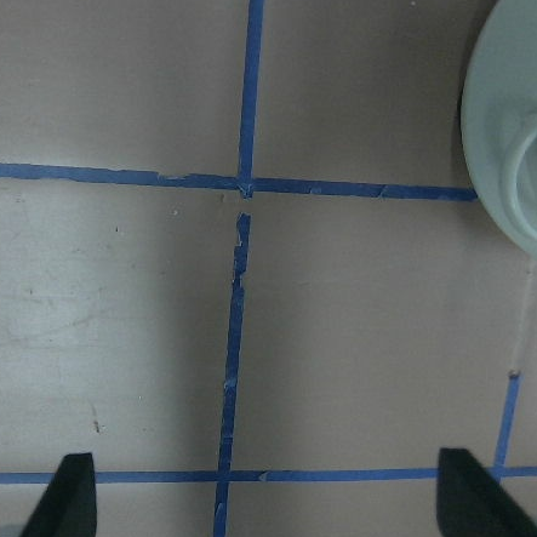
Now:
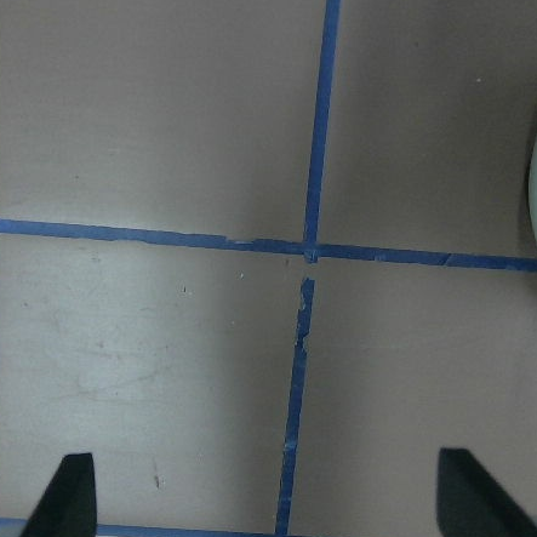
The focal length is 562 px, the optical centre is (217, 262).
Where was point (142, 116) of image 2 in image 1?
[61, 43]
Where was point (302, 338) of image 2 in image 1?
[239, 275]
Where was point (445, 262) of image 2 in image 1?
[380, 194]
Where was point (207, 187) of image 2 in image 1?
[136, 120]
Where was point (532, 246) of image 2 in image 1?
[465, 176]
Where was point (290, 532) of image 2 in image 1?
[233, 467]
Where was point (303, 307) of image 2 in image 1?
[239, 243]
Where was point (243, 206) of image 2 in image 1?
[174, 140]
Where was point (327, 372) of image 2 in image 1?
[266, 309]
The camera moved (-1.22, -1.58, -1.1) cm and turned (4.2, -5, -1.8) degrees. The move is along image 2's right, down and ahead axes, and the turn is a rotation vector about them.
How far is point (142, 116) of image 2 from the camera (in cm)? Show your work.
Match in image 1: (61, 43)
Lens distortion: small
Without the rotation = (61, 43) rotated by (-4.2, 5, 1.8) degrees = (122, 89)
Disparity in y = 89 - 116 = -27 px
Pixels from centre = 89 - 262 = -173 px
Depth = (focal length · move down - pixels from centre · move ahead) / disparity = (562 · (-1.58) - (-173) · (-1.1)) / (-27) = (-887.96 - 190.3) / (-27) = -1078.26 / (-27) = 39.9 cm
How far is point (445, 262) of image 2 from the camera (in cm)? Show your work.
Match in image 1: (380, 194)
Lens distortion: small
Without the rotation = (380, 194) rotated by (-4.2, 5, 1.8) degrees = (435, 240)
Disparity in y = 240 - 262 = -22 px
Pixels from centre = 240 - 262 = -22 px
Depth = (focal length · move down - pixels from centre · move ahead) / disparity = (562 · (-1.58) - (-22) · (-1.1)) / (-22) = (-887.96 - 24.2) / (-22) = -912.16 / (-22) = 41.5 cm
